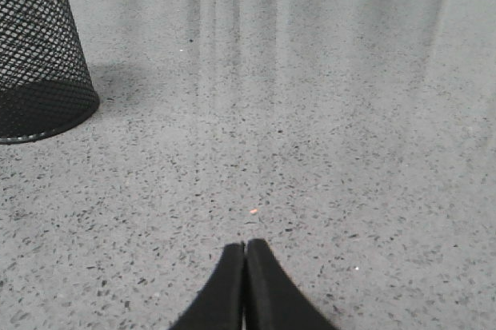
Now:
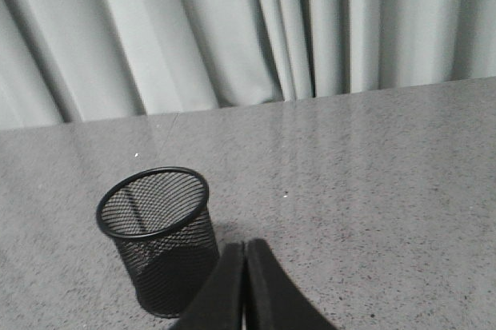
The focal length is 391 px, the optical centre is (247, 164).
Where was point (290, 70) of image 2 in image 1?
out of view
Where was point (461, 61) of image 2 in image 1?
out of view
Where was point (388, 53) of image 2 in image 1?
out of view
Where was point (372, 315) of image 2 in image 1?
[279, 131]
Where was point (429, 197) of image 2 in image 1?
[352, 42]
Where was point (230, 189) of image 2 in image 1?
[121, 39]
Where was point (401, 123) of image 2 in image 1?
out of view
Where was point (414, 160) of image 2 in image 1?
[339, 17]
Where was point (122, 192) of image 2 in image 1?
out of view
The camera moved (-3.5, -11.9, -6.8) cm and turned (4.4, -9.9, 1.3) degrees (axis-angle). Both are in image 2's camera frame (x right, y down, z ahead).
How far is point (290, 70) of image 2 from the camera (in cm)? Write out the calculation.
In image 1: out of view, so can't triangulate
Estimated depth: about 64.9 cm
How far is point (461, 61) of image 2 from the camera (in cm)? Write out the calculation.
In image 1: out of view, so can't triangulate
Estimated depth: about 64.7 cm
